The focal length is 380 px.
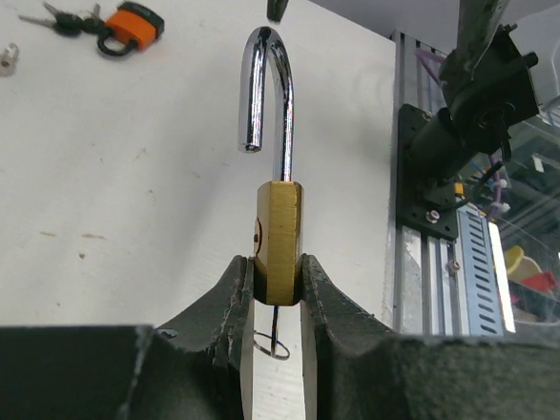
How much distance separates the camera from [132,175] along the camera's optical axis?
30.2cm

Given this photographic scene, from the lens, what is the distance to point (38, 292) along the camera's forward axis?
232mm

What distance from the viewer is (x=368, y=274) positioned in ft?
1.07

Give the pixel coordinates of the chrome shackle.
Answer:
[252, 101]

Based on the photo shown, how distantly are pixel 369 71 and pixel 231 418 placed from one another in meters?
0.52

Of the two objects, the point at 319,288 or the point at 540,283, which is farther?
the point at 540,283

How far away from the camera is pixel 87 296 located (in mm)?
240

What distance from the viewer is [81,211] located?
271mm

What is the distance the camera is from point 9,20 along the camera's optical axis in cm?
35.0

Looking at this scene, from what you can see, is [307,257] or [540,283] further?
[540,283]

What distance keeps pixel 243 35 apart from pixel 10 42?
0.797ft

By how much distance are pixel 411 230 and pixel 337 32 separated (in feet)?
1.08

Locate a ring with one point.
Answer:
(275, 347)

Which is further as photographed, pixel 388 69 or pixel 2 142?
pixel 388 69

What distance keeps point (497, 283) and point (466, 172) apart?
0.15m

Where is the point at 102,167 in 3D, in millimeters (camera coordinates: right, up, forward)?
(-141, 34, 297)

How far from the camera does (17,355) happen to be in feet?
0.11

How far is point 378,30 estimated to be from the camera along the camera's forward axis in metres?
0.64

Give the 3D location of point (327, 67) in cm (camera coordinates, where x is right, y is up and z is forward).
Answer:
(6.2, 18.4, 48.7)
